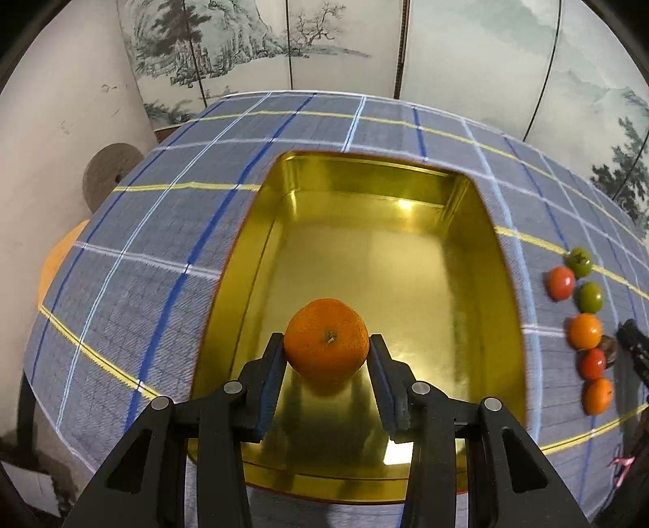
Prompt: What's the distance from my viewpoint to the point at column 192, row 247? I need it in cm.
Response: 20.7

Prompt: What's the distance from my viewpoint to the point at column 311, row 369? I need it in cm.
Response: 9.8

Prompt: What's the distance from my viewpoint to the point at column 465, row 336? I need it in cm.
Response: 16.0

